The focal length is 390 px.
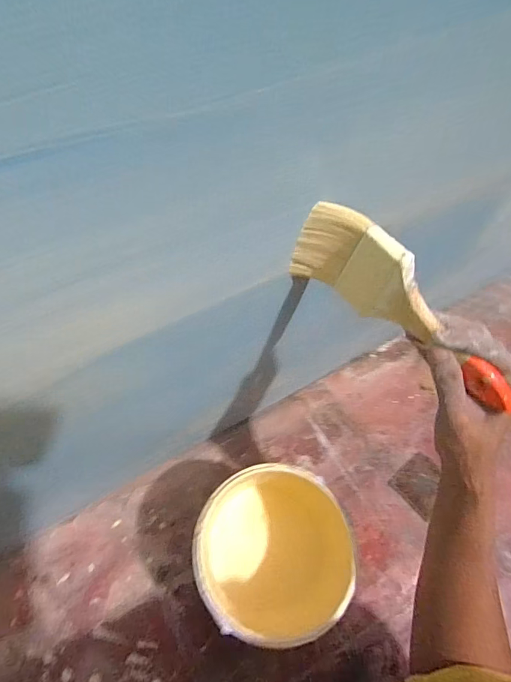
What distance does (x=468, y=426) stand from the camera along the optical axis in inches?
11.46

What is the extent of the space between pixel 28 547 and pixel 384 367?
0.657m

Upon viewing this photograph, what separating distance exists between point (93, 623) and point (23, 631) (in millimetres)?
99

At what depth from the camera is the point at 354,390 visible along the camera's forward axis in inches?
27.55

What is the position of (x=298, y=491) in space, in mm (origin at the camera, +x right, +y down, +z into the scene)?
(65, 228, 566)

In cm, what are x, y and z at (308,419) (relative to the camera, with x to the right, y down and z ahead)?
(9.3, 14.0, 67.1)

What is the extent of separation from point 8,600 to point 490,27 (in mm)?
899

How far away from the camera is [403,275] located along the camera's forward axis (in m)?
0.291

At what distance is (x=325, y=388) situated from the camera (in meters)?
0.687

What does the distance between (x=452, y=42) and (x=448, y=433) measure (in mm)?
383

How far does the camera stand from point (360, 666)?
0.511 m

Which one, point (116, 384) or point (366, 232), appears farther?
point (116, 384)

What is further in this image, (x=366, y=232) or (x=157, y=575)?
(x=157, y=575)

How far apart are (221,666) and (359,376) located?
1.644ft

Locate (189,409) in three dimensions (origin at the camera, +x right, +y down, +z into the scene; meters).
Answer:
(-0.089, 0.094, 0.512)

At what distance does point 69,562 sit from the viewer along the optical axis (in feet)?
1.841

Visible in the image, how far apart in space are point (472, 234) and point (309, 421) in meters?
0.370

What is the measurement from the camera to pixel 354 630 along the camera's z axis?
53.4 centimetres

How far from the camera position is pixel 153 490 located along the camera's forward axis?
1.994 feet

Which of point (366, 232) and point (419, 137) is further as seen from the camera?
point (419, 137)

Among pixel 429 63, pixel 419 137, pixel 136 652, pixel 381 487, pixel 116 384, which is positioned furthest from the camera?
pixel 381 487

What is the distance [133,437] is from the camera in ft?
1.587

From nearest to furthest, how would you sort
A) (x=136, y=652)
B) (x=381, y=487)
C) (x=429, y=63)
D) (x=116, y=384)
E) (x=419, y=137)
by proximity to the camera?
(x=116, y=384) < (x=429, y=63) < (x=419, y=137) < (x=136, y=652) < (x=381, y=487)
